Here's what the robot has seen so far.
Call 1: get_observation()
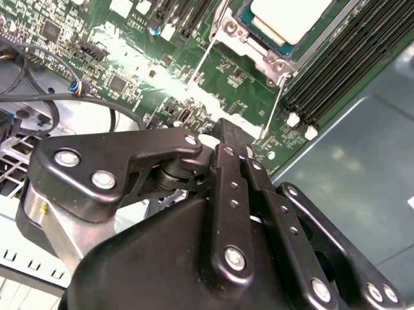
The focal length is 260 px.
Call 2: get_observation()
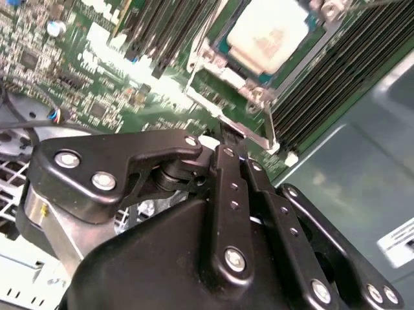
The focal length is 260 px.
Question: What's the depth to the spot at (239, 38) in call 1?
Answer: 184 millimeters

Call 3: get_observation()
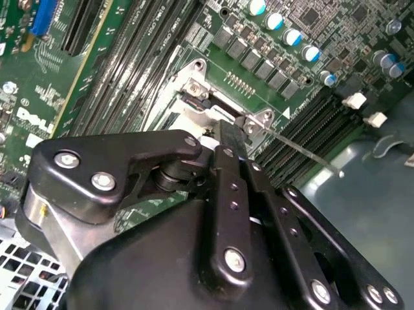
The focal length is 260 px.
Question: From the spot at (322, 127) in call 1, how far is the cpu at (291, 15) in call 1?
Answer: 97 millimeters

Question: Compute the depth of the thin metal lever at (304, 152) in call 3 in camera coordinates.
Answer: 182 millimeters

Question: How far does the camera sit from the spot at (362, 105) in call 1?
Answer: 198 millimeters

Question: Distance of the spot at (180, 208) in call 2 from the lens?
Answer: 81 millimeters

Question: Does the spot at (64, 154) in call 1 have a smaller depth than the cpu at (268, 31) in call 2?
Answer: yes

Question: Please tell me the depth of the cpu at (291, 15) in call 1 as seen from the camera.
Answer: 172 millimeters

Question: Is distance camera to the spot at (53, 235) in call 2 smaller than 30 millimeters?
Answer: no

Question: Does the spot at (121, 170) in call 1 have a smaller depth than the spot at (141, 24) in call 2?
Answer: yes

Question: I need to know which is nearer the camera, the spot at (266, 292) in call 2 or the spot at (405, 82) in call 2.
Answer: the spot at (266, 292) in call 2

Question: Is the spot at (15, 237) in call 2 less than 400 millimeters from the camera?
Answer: yes

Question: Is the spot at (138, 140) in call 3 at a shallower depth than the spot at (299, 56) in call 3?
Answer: yes

